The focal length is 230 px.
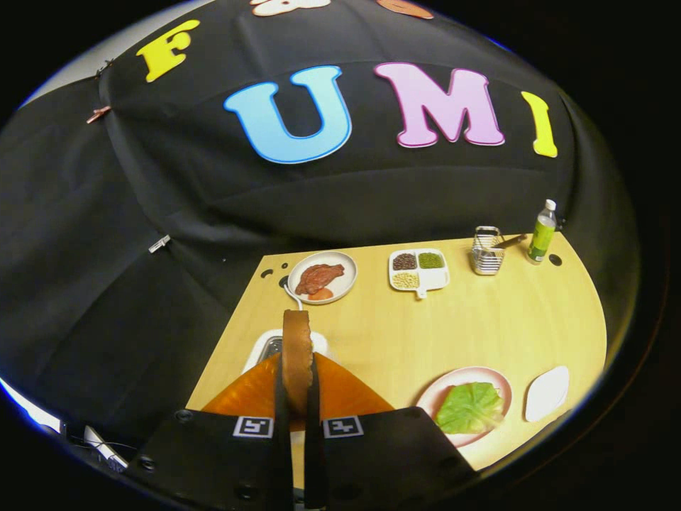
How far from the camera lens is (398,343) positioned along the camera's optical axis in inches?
17.29

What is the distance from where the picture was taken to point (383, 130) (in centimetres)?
51.5

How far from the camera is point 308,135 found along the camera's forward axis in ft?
1.77

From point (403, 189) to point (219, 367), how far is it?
741 millimetres

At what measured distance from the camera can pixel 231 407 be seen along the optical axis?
0.228 ft

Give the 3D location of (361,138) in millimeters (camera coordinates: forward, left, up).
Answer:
(536, -67, 350)

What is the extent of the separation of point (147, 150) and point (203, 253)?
524 mm

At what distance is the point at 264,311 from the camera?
1.957 ft

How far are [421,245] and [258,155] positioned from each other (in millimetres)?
573

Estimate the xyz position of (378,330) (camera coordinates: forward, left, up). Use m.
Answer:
(0.478, -0.087, -0.184)

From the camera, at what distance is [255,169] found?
0.61 m

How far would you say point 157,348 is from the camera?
0.56 metres

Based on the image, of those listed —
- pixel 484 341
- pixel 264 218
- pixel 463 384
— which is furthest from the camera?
pixel 264 218

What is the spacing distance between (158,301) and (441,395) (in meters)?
0.89

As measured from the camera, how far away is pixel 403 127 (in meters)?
0.50

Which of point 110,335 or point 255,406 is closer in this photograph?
point 255,406

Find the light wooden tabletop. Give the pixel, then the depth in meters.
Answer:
[409,333], 0.454 meters

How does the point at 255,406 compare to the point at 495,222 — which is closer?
the point at 255,406
